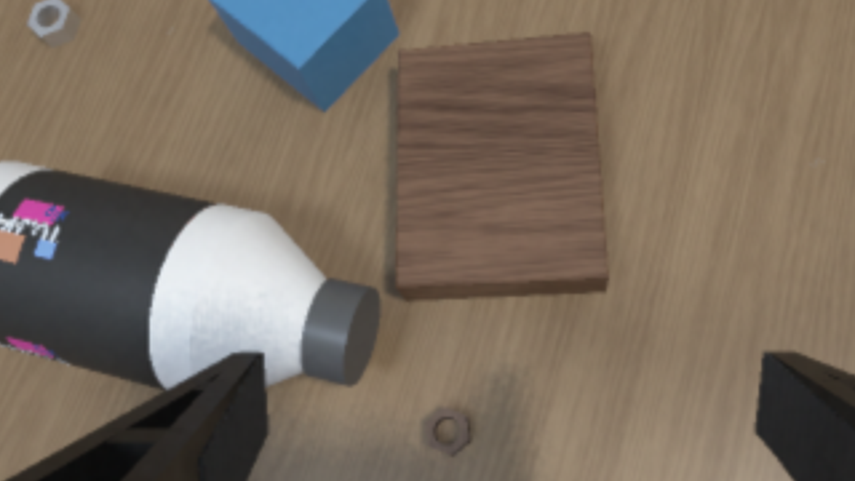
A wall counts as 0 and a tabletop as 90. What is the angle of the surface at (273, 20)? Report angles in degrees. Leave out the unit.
90
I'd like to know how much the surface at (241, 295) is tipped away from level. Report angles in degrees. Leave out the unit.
33
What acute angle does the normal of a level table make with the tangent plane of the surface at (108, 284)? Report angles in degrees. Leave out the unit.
77
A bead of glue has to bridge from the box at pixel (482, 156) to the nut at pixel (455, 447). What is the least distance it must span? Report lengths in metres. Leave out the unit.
0.036
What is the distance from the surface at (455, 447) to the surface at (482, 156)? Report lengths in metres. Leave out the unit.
0.092
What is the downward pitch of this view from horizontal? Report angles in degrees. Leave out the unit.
69
